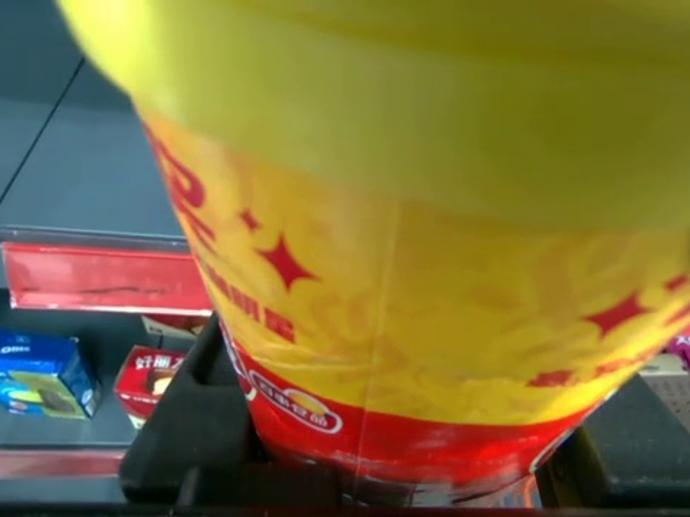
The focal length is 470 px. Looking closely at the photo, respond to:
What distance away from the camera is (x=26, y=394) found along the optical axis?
558 mm

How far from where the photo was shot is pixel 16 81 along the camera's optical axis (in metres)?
0.35

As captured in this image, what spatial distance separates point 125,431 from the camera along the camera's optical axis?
0.60 m

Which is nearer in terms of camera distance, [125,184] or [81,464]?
[125,184]

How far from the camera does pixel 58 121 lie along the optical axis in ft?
1.09

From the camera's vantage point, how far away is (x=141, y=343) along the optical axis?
668mm

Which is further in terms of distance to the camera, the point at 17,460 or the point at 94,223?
the point at 17,460

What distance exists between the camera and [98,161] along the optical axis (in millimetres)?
313

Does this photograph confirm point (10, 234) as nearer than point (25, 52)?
Yes

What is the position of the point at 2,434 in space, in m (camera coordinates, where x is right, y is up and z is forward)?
(-0.415, -0.213, 0.574)

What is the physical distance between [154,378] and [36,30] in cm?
36.3

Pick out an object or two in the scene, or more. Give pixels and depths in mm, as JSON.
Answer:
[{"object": "red price strip", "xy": [102, 273], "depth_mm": 277}]

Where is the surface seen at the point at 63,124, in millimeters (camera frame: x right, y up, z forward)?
(-197, 94, 331)

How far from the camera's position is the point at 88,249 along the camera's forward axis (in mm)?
272

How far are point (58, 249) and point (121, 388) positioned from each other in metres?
0.32

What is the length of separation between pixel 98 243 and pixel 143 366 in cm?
31.8

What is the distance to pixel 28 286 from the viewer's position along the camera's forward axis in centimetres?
27.7

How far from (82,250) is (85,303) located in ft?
0.11
